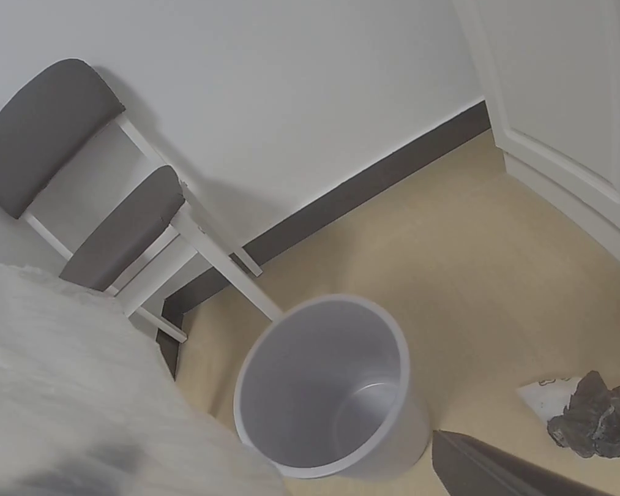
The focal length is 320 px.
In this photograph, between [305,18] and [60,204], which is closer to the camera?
[305,18]

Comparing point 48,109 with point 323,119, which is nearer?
point 48,109

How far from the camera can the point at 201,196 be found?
838 millimetres

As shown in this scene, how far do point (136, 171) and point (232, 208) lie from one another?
280 millimetres

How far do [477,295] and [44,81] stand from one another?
3.304ft

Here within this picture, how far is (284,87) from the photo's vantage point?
725 millimetres

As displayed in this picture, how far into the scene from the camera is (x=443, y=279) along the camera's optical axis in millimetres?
628

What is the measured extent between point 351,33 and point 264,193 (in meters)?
0.46

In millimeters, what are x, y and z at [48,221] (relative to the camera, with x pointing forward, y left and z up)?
(704, 714, 89)

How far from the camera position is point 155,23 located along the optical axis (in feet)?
1.88

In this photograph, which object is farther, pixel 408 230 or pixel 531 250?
pixel 408 230

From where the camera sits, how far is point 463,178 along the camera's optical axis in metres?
0.80

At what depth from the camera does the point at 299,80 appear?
722 mm

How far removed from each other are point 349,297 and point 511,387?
306mm

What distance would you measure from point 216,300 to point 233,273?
0.54 m

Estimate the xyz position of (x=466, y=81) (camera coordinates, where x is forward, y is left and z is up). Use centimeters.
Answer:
(79.0, -43.3, 46.2)

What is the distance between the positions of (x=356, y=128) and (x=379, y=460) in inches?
29.68

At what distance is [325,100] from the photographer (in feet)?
2.50

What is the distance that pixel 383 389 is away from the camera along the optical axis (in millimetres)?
515

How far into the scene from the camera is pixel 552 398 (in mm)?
333

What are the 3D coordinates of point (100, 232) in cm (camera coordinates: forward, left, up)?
(58.3, 43.9, 4.1)
